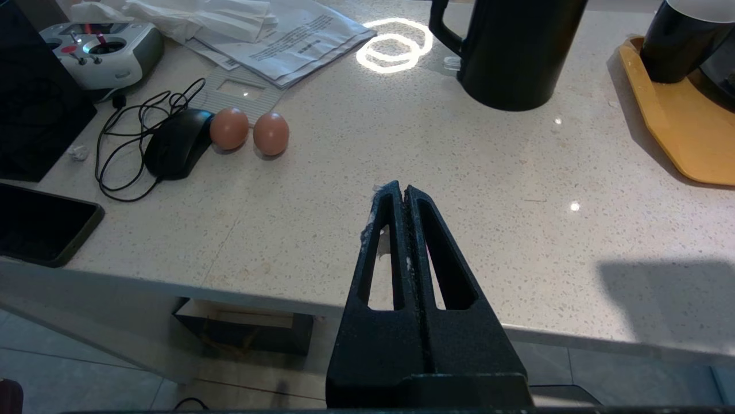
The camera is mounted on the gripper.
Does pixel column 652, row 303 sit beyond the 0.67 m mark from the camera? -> No.
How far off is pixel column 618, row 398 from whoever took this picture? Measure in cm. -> 105.7 cm.
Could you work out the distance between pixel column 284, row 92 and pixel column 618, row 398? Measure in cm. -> I'd say 121.3 cm.
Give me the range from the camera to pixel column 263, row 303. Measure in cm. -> Looks like 38.1 cm.
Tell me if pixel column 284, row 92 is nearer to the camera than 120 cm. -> Yes.
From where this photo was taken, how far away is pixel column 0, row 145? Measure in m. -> Pixel column 0, row 145 sits about 0.423 m away.
